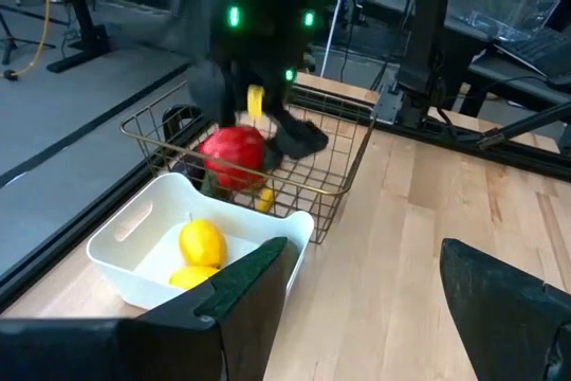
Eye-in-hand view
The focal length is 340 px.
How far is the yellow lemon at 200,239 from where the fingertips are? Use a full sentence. The gap from the gripper tips to the yellow lemon at 200,239 is around 12.5 inches.
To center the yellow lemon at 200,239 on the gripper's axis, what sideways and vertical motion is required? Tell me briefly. You'd move 6.3 inches to the left and 4.8 inches down.
